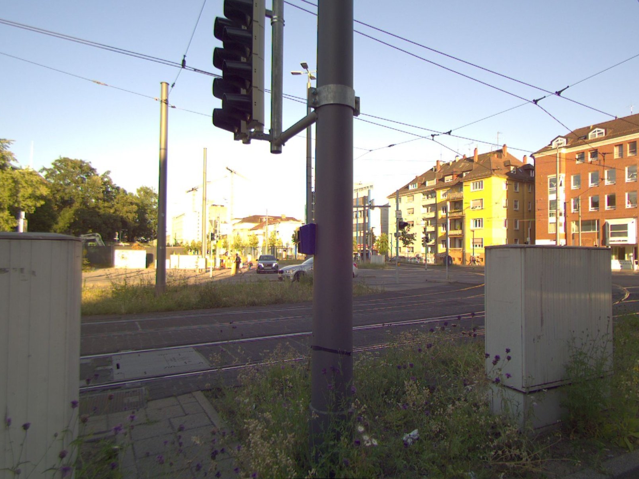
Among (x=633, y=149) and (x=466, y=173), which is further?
(x=466, y=173)

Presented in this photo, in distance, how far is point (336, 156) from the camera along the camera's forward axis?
2.52 m

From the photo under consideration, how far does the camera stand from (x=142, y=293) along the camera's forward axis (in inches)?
457

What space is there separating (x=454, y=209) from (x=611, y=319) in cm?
6837

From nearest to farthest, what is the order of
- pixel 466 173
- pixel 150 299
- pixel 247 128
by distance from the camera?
1. pixel 247 128
2. pixel 150 299
3. pixel 466 173

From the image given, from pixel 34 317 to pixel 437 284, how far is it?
14040mm

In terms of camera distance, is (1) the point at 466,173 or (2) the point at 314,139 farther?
(1) the point at 466,173

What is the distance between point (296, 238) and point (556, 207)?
6558 centimetres

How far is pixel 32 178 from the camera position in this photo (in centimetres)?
4770

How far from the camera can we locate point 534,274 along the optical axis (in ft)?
9.94

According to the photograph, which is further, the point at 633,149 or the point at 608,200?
the point at 608,200

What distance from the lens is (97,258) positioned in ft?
136

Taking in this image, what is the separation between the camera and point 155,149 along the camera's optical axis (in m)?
12.2

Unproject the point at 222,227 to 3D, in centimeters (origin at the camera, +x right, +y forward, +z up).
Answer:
(-1019, 4148, 122)

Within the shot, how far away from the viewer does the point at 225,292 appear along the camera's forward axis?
12869 millimetres

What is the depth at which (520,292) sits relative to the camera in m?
2.96

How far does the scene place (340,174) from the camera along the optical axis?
8.32 ft

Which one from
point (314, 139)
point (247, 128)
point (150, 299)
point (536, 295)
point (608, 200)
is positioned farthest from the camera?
point (608, 200)

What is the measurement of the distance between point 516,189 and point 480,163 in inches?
313

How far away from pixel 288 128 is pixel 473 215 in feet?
235

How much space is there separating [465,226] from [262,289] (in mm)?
63920

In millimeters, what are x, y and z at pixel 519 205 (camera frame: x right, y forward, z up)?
(36134, 70429, 5959)

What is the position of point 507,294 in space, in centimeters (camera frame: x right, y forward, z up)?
(145, 301, -41)
